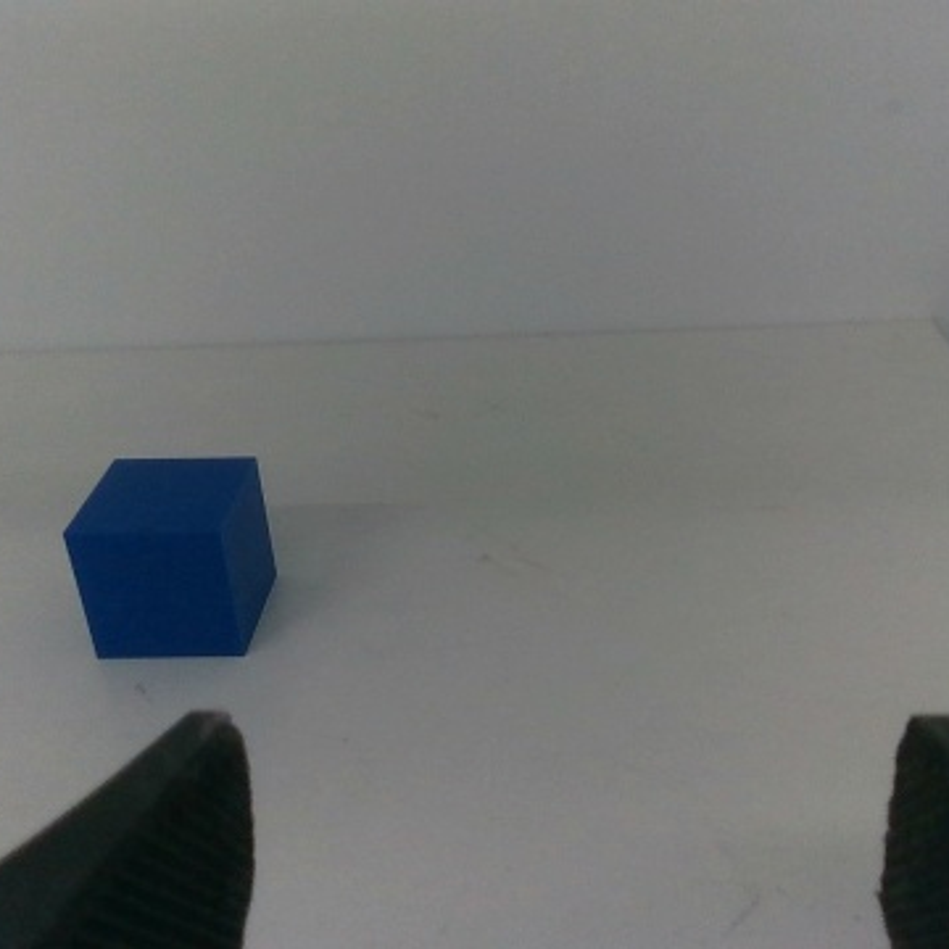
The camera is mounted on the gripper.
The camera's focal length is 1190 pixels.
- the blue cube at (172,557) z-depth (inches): 15
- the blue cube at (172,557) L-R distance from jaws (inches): left 5
